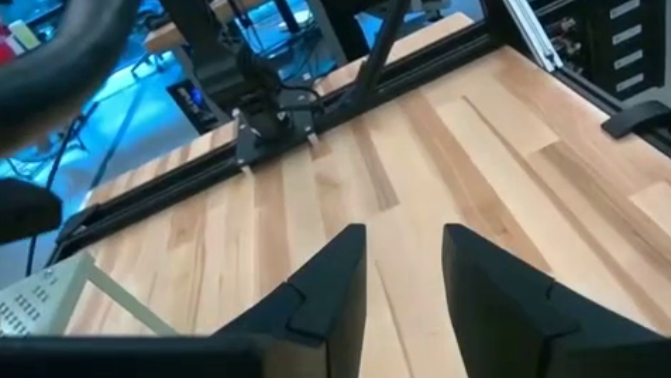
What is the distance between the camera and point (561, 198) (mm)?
I'd estimate 397 mm.

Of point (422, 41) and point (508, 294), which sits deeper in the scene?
That would be point (422, 41).

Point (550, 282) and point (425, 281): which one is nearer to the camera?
Point (550, 282) is nearer the lens.

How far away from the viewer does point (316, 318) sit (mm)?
Depth: 64 mm.

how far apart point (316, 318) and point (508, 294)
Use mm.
About 30 mm.

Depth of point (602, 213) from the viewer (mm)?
368 mm from the camera.

